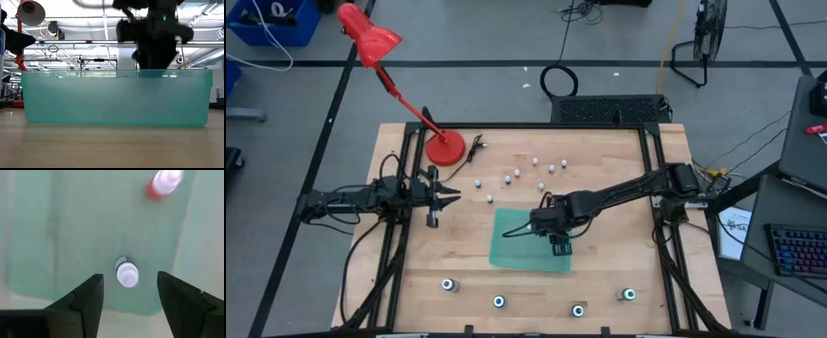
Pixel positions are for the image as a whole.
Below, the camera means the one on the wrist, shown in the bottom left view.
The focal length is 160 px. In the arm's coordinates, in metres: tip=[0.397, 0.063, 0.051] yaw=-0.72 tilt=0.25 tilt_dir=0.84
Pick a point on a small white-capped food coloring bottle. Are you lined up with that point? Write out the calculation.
Small white-capped food coloring bottle: at (127, 273)
Where the gripper would land: (128, 270)
Gap right in the image ≈ -0.001 m
Gap up in the image ≈ -0.002 m
Image right, in the arm's axes = (cos(yaw), sin(yaw)) = (cos(-0.72), sin(-0.72)) = (0.752, -0.659)
Image up, in the arm's axes = (-sin(yaw), cos(yaw)) = (0.659, 0.752)
Move = gap right × image right + gap up × image up = -0.001 × (0.752, -0.659) + (-0.002) × (0.659, 0.752) = (-0.002, -0.001) m
Target = tip + move = (0.397, 0.063) + (-0.002, -0.001) = (0.395, 0.062) m
Length of the move = √((-0.002)² + (-0.001)²) = 0.002 m
Lined up (within 0.02 m)? 0.002 < 0.02, so yes
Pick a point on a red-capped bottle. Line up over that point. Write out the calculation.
Red-capped bottle: at (163, 181)
Where the gripper would land: (128, 270)
Gap right in the image ≈ 0.025 m
Gap up in the image ≈ 0.069 m
Image right, in the arm's axes = (cos(yaw), sin(yaw)) = (cos(-0.72), sin(-0.72)) = (0.752, -0.659)
Image up, in the arm's axes = (-sin(yaw), cos(yaw)) = (0.659, 0.752)
Move = gap right × image right + gap up × image up = 0.025 × (0.752, -0.659) + 0.069 × (0.659, 0.752) = (0.064, 0.035) m
Target = tip + move = (0.397, 0.063) + (0.064, 0.035) = (0.461, 0.098) m
Length of the move = √(0.064² + 0.035²) = 0.073 m
Already lined up (within 0.02 m)? 0.073 ≥ 0.02, so no
